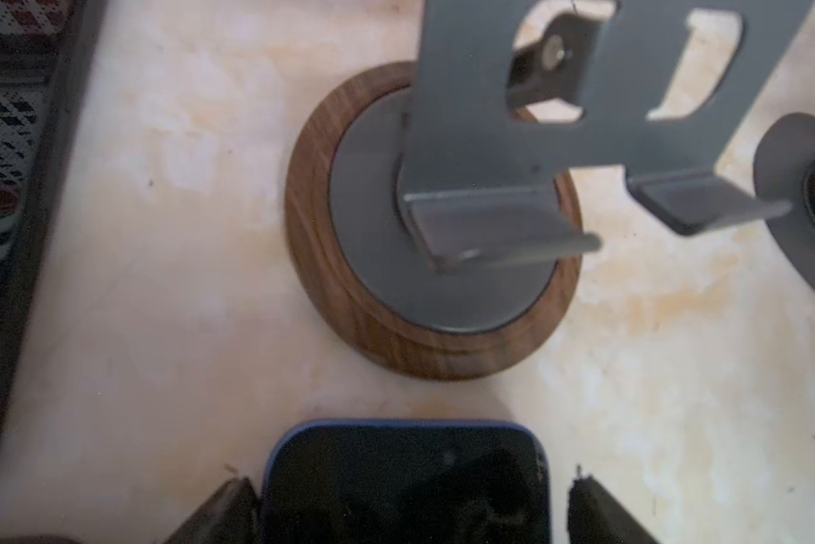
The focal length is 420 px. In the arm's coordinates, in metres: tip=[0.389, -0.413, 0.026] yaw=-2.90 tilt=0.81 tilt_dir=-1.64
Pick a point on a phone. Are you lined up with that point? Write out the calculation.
Phone: at (407, 528)
Spot straight below the gripper: (396, 502)
Gap right in the image ~ 0.002 m
Gap up in the image ~ -0.006 m
Image right, in the arm's axes = (cos(yaw), sin(yaw)) = (cos(-2.90), sin(-2.90)) = (-0.971, -0.239)
Image up, in the arm's axes = (-sin(yaw), cos(yaw)) = (0.239, -0.971)
Move = gap right * image right + gap up * image up = 0.002 * (-0.971, -0.239) + (-0.006) * (0.239, -0.971) = (-0.003, 0.005) m
Goal = tip + move = (0.389, -0.413) + (-0.003, 0.005) = (0.386, -0.408) m
Distance to move = sqrt((-0.003)**2 + 0.005**2) = 0.006 m
Lined up (within 0.02 m)? 0.006 < 0.02, so yes
